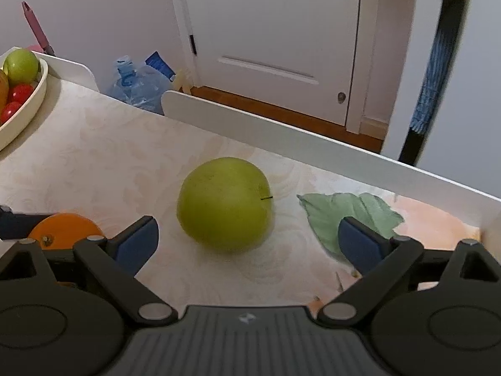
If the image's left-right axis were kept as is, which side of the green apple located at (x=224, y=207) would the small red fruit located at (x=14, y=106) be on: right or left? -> left
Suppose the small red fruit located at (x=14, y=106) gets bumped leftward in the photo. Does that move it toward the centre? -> no
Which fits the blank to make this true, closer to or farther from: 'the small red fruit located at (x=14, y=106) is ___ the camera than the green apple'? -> farther from
